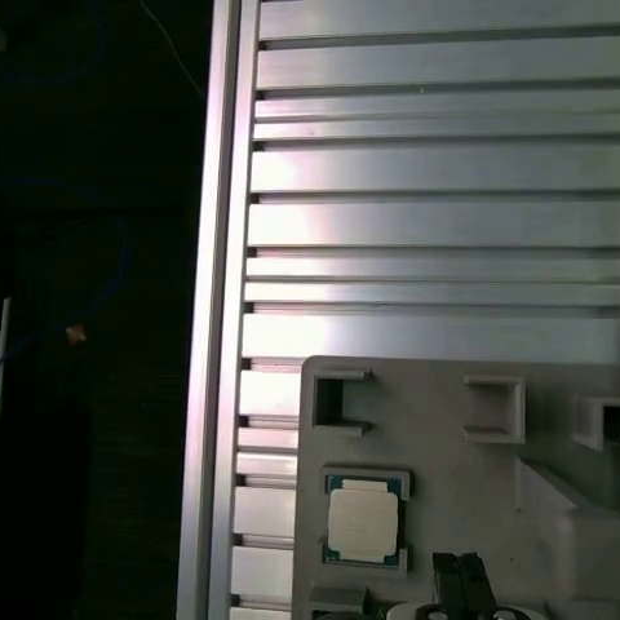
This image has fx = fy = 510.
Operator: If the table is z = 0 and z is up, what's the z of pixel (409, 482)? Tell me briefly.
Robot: Its height is 0.016 meters.
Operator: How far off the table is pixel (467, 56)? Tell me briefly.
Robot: Its height is 0.000 meters.
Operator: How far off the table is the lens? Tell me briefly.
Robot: The camera is at 0.345 meters.
